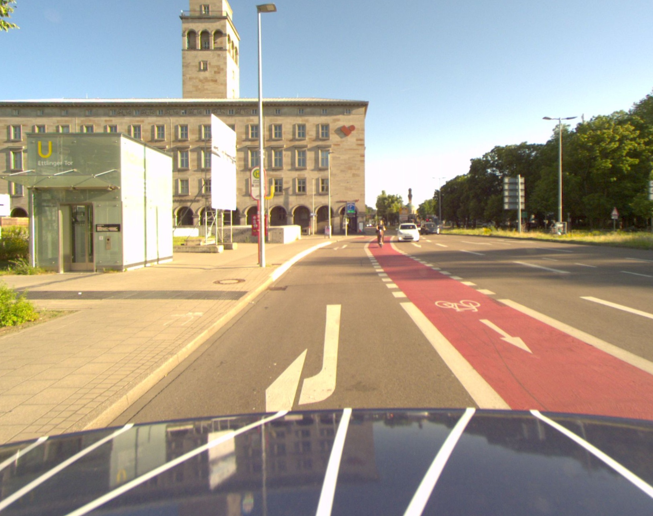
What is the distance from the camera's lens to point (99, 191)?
11.1m

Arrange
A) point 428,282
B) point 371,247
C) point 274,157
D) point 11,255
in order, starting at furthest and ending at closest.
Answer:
point 274,157, point 371,247, point 11,255, point 428,282

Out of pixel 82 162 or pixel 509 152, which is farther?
pixel 509 152

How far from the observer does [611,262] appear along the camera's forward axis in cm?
1226

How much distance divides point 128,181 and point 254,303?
6.71 m

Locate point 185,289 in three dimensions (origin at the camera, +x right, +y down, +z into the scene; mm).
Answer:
(-3404, 723, 9222)

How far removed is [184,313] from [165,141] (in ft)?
185

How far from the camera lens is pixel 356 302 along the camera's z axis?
25.8 feet

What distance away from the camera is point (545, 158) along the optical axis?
2592 inches

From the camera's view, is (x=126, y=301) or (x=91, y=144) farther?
(x=91, y=144)

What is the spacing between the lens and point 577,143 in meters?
51.2

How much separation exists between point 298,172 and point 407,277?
46.7 m

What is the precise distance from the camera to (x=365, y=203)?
181 ft

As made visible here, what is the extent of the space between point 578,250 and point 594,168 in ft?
132

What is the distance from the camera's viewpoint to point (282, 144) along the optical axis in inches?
2149

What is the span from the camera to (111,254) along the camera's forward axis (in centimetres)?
1149

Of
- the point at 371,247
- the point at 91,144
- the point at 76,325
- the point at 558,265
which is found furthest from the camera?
the point at 371,247

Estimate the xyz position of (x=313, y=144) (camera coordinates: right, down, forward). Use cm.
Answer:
(-186, -1739, 5448)

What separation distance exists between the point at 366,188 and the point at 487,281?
46.6 metres

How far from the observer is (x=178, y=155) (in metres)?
55.5

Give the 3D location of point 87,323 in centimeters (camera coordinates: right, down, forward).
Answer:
(-389, 105, 635)

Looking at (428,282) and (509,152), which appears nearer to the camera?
(428,282)

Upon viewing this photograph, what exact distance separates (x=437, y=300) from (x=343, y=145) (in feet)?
164
